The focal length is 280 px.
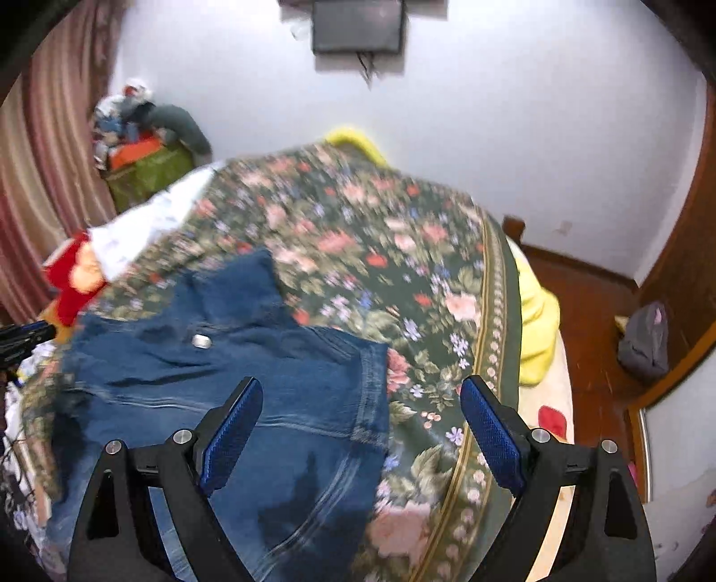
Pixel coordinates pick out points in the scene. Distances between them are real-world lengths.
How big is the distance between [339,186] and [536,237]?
1350 mm

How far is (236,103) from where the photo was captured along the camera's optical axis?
1103 millimetres

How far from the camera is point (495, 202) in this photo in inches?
50.93

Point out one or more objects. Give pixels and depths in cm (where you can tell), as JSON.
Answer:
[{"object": "grey bag", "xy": [645, 340]}, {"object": "jeans", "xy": [233, 358], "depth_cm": 27.9}, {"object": "small silver tag", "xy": [202, 341], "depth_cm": 30.7}, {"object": "bed", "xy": [488, 314], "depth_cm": 34.1}, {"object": "yellow blanket", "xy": [537, 323], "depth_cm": 34.1}]

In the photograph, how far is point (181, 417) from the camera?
24.3 centimetres

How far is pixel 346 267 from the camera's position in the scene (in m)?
0.367

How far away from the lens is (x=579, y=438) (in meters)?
0.684

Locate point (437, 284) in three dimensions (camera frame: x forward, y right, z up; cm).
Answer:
(37.2, 10.5, 2.4)

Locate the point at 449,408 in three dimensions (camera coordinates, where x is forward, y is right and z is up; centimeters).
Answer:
(25.0, 8.8, -10.7)

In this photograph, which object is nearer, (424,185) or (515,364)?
(515,364)

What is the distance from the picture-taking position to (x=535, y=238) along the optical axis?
1.376 metres

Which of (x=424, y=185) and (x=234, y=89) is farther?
(x=234, y=89)

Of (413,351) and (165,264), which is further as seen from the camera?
(165,264)

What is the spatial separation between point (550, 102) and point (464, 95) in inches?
17.41

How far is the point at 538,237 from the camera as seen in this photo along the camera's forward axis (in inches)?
53.66

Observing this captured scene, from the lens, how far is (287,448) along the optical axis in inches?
8.63

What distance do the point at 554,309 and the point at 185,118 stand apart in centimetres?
180.1

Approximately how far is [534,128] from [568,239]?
72.6 centimetres
